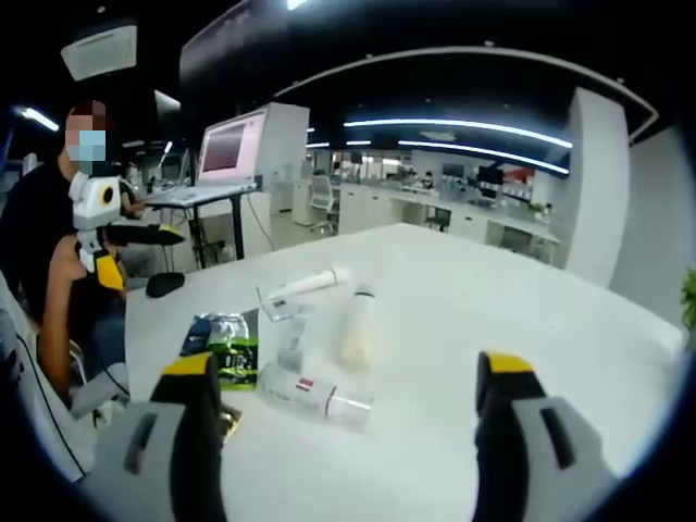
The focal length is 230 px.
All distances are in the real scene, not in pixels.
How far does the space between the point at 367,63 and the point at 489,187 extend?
3.503m

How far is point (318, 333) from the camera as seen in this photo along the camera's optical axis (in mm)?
330

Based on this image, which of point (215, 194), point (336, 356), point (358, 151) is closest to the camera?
point (336, 356)

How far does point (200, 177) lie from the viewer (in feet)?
2.305

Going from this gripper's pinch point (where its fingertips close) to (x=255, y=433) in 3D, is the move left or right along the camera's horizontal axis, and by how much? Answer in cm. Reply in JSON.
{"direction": "left", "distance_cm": 10.3}

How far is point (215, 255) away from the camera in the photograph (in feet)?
6.227

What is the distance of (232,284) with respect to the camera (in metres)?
0.439

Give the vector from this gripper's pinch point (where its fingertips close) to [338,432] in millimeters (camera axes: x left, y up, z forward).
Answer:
(20, -118, 53)

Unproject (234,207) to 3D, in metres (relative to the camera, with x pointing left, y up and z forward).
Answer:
(0.429, 0.198, 0.781)

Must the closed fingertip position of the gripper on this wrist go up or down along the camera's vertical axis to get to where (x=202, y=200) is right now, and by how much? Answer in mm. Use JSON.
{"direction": "up", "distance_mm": 195}

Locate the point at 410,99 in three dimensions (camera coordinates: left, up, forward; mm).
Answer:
(-1200, 3017, 3430)

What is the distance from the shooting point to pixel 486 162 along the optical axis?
13.335ft

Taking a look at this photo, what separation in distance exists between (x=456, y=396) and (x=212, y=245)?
7.253ft

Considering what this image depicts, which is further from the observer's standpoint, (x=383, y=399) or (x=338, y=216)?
(x=338, y=216)

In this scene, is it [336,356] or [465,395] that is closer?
[465,395]

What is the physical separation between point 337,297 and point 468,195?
5.072 meters

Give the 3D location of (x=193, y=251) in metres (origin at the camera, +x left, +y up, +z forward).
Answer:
(1.244, 0.058, 1.545)

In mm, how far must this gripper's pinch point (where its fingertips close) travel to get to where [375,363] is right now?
174

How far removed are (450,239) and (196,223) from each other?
5.184 feet

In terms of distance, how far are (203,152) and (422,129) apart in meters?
5.091

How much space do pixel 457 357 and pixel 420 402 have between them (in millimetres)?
107

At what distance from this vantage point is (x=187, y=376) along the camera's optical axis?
7.3 cm

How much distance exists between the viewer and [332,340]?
1.038 feet

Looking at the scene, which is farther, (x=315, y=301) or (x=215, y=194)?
(x=215, y=194)

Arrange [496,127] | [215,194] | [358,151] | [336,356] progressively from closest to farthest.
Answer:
[336,356] < [215,194] < [496,127] < [358,151]

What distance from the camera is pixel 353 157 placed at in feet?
16.005

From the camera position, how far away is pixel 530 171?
131.10 inches
